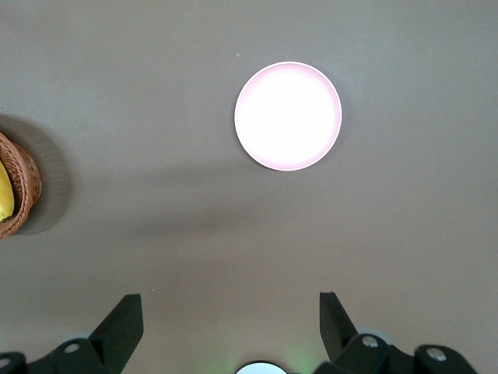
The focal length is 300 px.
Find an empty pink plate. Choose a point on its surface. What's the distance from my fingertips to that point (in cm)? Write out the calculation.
Where the fingertips would meet: at (231, 298), depth ~ 16.4 cm
Empty pink plate: at (289, 115), depth ~ 57.0 cm
Forward = object depth - fingertip depth = 57.0 - 16.4 = 40.6 cm
Right of the fingertips ~ 8.3 cm
Down from the fingertips ~ -19.7 cm
Straight-line distance = sqrt(forward**2 + right**2 + down**2) = sqrt(40.6**2 + 8.3**2 + (-19.7)**2) = 45.9 cm
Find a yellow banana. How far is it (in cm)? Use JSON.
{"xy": [5, 194], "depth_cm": 58.3}
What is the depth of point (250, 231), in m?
0.63
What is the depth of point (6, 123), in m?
0.61
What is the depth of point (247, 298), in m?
0.67
